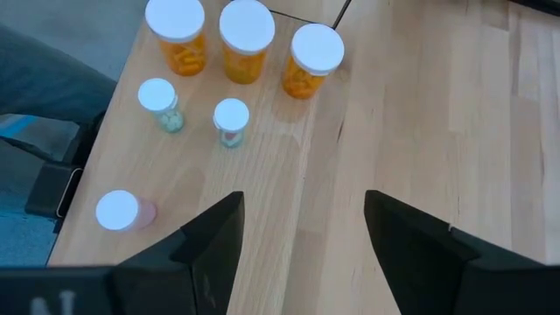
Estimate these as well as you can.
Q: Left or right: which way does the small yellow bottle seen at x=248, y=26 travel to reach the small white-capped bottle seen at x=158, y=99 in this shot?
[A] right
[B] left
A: [B]
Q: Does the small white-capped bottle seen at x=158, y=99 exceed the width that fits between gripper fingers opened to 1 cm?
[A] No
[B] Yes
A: [B]
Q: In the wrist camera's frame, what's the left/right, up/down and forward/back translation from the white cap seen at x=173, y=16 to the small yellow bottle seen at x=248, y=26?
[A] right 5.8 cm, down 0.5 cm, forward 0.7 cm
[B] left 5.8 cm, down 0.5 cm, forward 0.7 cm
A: [A]
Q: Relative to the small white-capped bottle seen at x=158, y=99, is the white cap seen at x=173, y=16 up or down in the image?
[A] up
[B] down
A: [A]
